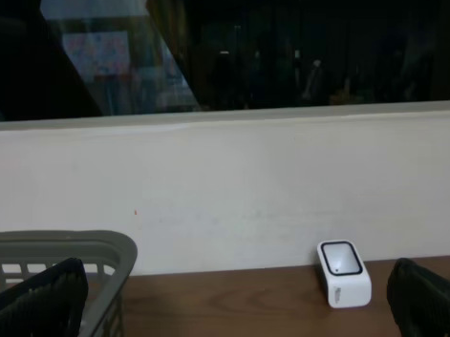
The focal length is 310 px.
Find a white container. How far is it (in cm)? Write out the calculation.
Position in the image: (345, 273)
Opposite edges: (339, 240), (351, 306)
Size in the image = √((351 - 339)² + (306 - 240)²) = 67 px
True size ≈ 13.6 cm
Distance from the camera = focal length · true size / size in the image = 310 · 13.6 / 67 = 62.9 cm
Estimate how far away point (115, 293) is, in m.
0.31
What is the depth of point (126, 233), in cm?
71.2
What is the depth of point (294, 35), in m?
0.63
